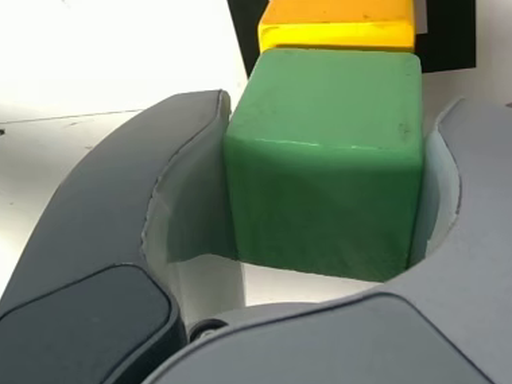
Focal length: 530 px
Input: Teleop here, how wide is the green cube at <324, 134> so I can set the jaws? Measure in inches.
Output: 1.5
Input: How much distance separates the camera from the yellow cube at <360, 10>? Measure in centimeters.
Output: 14.1
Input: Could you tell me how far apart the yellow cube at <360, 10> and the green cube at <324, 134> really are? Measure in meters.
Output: 0.052
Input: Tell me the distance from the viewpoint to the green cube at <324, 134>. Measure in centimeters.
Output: 10.5
